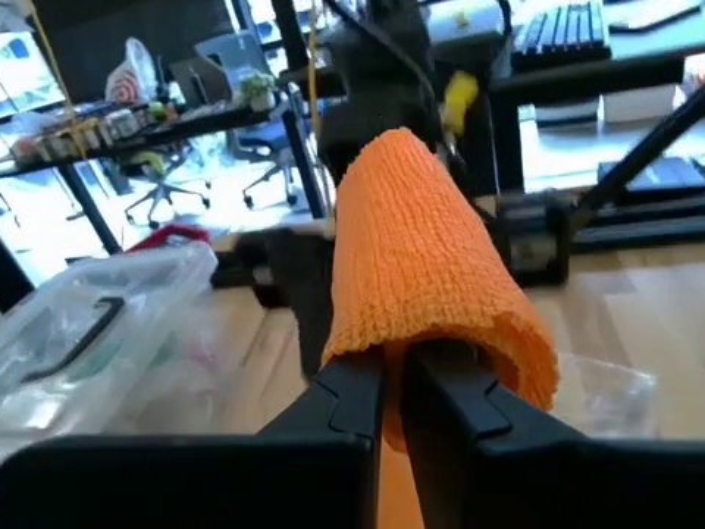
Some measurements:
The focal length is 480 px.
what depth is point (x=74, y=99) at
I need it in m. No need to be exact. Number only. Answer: 3.32
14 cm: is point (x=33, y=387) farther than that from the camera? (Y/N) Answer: Y
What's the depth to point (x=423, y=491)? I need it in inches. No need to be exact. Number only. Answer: 3
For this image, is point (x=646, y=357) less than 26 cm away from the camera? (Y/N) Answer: N
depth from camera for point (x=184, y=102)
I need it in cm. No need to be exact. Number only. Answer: 219
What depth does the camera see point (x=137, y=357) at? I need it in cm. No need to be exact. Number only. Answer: 34
